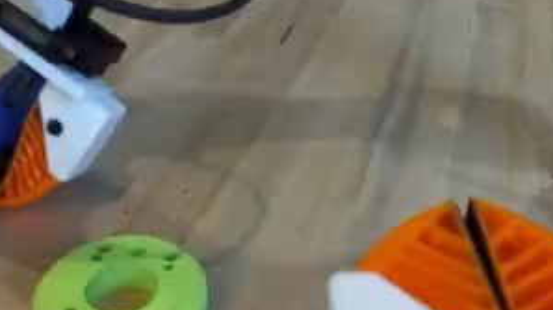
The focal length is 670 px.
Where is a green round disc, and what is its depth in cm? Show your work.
Location: (121, 292)
Endpoints: (32, 307), (206, 307)
Span in pixels = 206 − 32 = 174 px
Physical span ≈ 8.8 cm
Depth = focal length × physical span / span in pixels = 670 × 8.8 / 174 = 33.9 cm
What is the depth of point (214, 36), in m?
0.654
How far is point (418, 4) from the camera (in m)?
0.754
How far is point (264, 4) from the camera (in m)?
0.725
